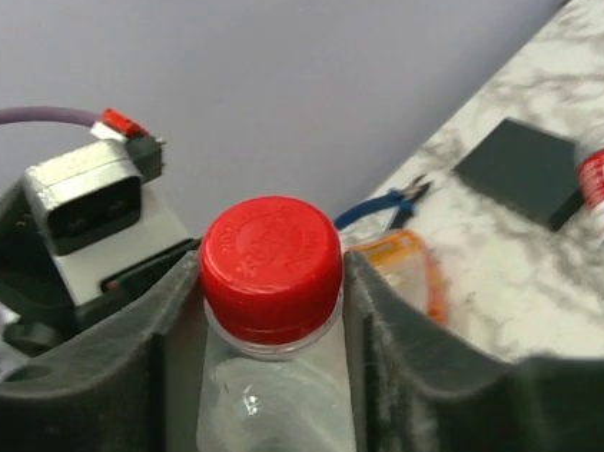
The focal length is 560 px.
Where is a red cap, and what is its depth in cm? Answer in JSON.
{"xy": [272, 265], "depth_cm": 12.2}
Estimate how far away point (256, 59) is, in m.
0.72
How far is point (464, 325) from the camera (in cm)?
58.0
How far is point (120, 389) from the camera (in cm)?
6.9
